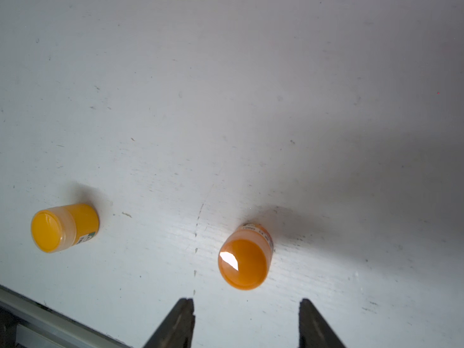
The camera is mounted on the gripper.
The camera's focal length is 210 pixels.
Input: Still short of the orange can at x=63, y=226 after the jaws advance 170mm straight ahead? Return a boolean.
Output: false
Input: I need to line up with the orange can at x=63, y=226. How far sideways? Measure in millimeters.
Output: left by 140mm
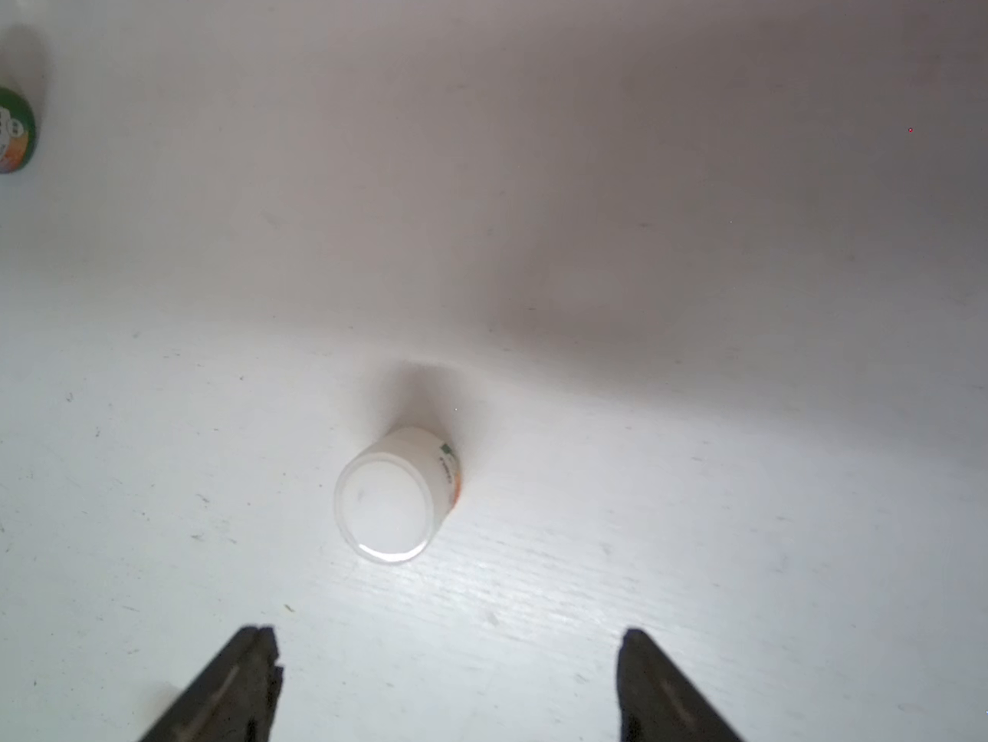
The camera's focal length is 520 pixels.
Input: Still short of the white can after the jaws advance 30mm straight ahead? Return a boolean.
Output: true
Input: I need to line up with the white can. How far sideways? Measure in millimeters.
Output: left by 11mm
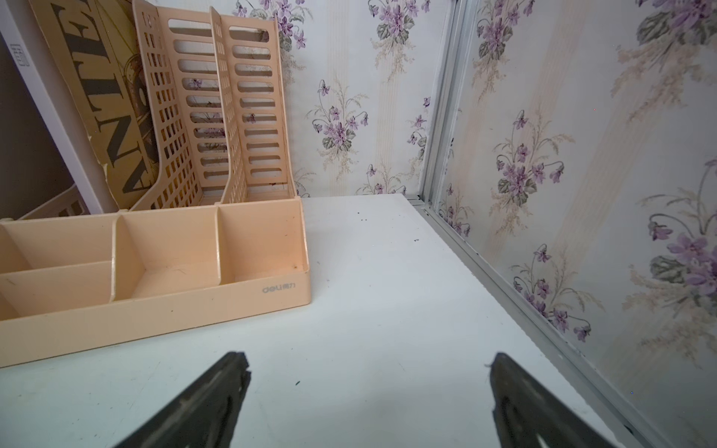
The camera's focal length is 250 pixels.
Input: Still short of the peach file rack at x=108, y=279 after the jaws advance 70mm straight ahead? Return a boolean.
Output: true
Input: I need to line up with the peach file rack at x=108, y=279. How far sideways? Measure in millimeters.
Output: left by 228mm
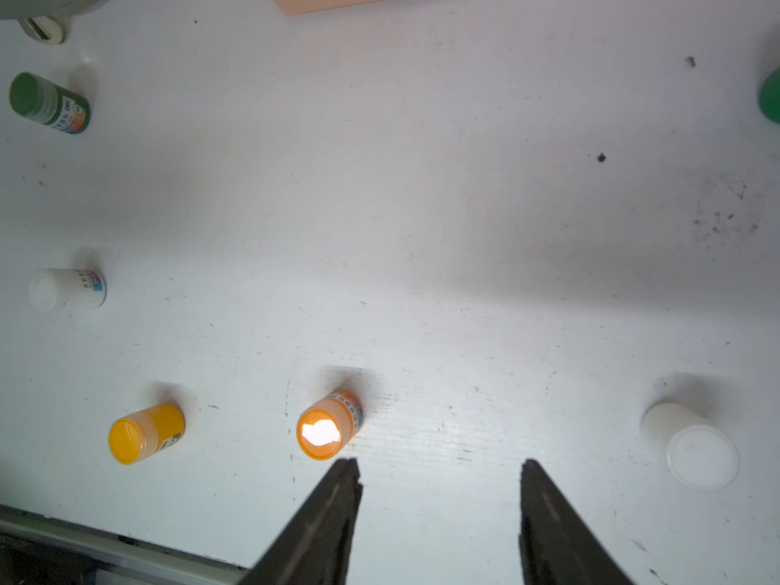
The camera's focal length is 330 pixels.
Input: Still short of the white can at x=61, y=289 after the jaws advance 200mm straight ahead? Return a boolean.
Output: false
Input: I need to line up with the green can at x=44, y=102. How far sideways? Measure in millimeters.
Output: left by 312mm
